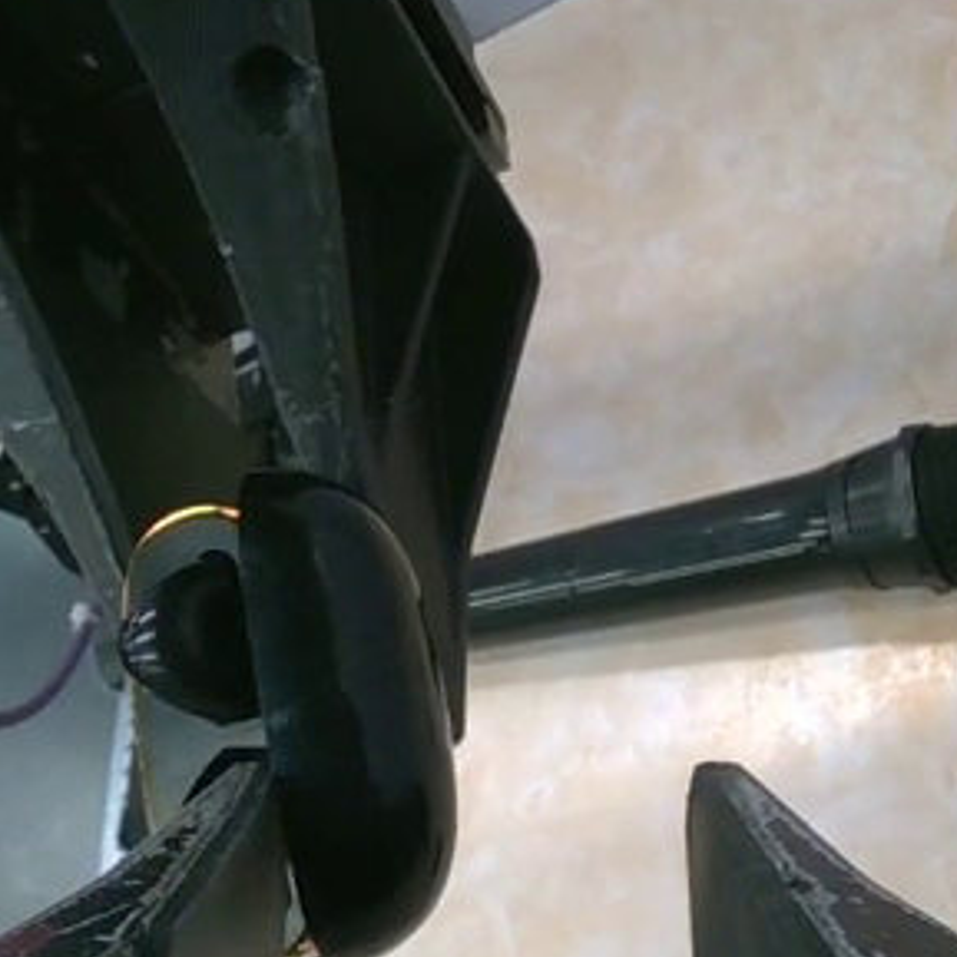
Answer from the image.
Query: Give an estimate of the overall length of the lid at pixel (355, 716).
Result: 2.0 inches
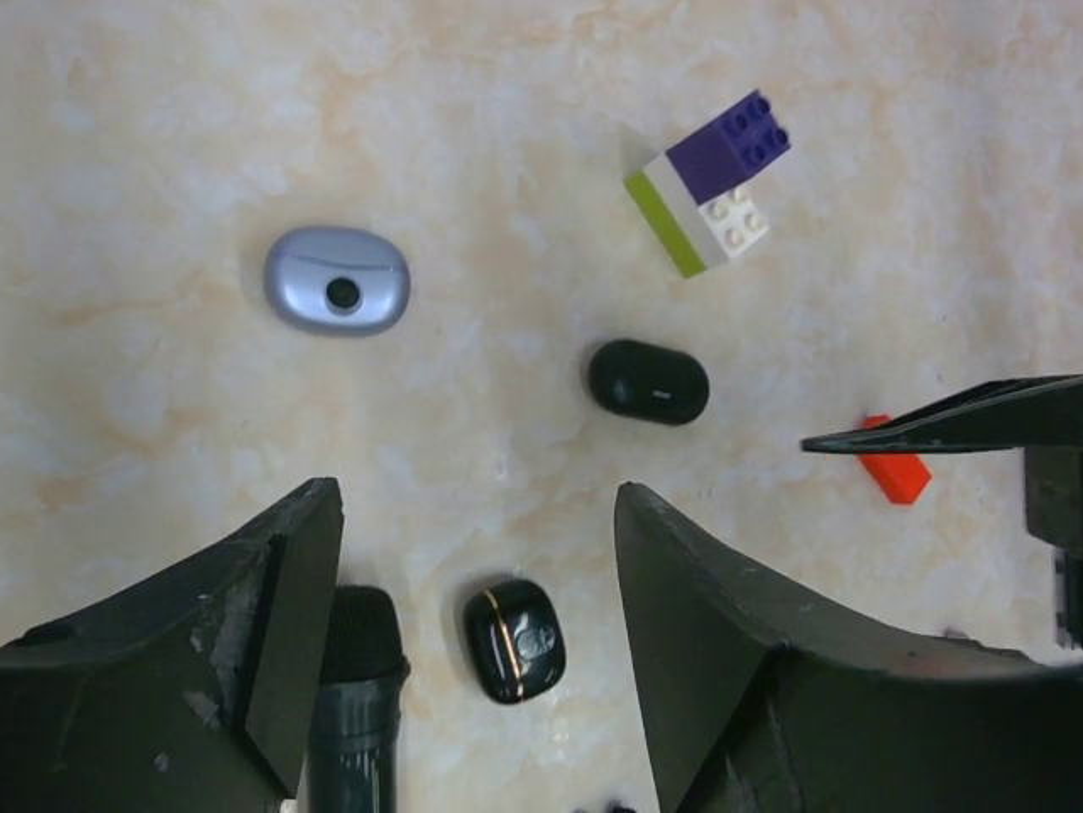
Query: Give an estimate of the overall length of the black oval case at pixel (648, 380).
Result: 2.5 inches
